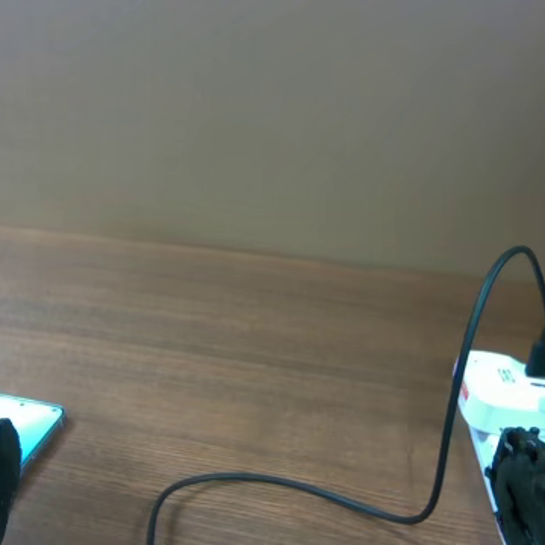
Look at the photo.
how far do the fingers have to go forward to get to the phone 0.200 m.
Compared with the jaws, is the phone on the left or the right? Left.
